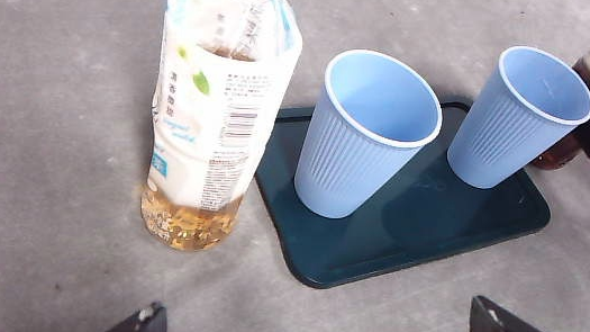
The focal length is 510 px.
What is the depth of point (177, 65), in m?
0.23
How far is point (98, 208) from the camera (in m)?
0.34
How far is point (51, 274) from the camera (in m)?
0.31
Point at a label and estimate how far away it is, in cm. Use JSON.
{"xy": [215, 106], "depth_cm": 23.1}
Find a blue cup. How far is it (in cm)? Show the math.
Location: (377, 113)
Opposite edges: (294, 180), (413, 71)
Size in the image = √((413 - 294)² + (180 - 71)²) = 161 px
Real size ≈ 11.6 cm
Distance = focal length · real size / size in the image = 510 · 11.6 / 161 = 36.7 cm
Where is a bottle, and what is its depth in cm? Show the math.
Location: (233, 38)
Opposite edges: (158, 75), (283, 93)
Size in the image = √((283 - 158)² + (93 - 75)²) = 126 px
Real size ≈ 5.8 cm
Distance = focal length · real size / size in the image = 510 · 5.8 / 126 = 23.5 cm
